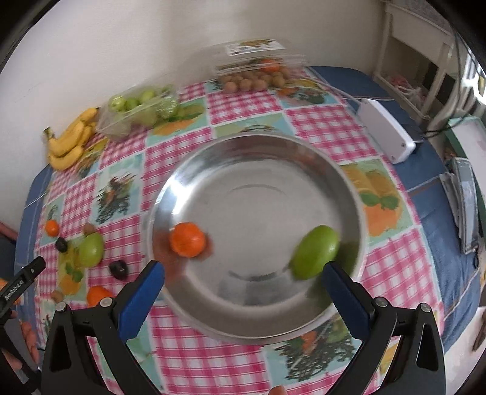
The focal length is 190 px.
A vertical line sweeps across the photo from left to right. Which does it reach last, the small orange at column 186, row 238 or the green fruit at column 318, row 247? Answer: The green fruit
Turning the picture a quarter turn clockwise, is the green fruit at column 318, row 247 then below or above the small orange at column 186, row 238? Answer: Below
